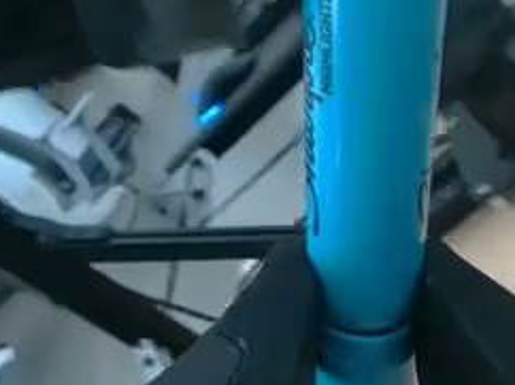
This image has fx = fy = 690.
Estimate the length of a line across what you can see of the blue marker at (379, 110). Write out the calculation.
Physical size ≈ 1.5 cm
Endpoints: (305, 110), (435, 110)
Apparent size = 435 - 305 = 130 px
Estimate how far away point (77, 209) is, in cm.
374.6
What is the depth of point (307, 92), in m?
0.082
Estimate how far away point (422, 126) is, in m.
0.081
